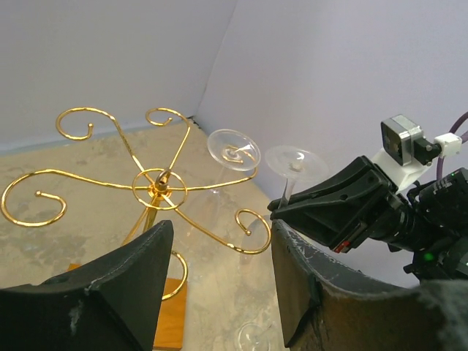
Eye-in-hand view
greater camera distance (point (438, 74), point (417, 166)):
point (438, 74)
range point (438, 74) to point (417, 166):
400 millimeters
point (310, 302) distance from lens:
71 millimeters
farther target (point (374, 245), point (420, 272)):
point (374, 245)
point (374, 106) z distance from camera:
648 millimeters
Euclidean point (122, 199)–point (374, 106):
616 millimeters
